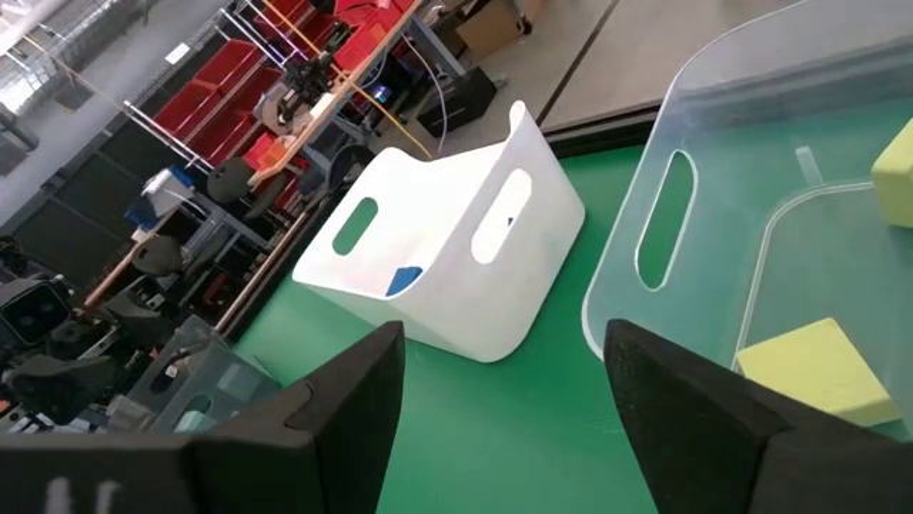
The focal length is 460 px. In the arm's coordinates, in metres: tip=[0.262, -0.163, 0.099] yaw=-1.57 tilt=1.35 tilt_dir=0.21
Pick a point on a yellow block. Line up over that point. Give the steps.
Yellow block: at (808, 367)
Going straight down, the gripper lands at: (692, 496)
Offset right in the picture ≈ 0.052 m
Offset up in the picture ≈ 0.014 m
Picture right, in the arm's axes = (cos(yaw), sin(yaw)) = (cos(-1.57), sin(-1.57)) = (0.001, -1.000)
Picture up, in the arm's axes = (-sin(yaw), cos(yaw)) = (1.000, 0.001)
Move = offset right × picture right + offset up × picture up = 0.052 × (0.001, -1.000) + 0.014 × (1.000, 0.001) = (0.014, -0.052) m
Target = tip + move = (0.262, -0.163) + (0.014, -0.052) = (0.276, -0.215) m
Length of the move = √(0.014² + (-0.052)²) = 0.054 m
Lined up before the move (within 0.02 m)? 0.054 ≥ 0.02, so no
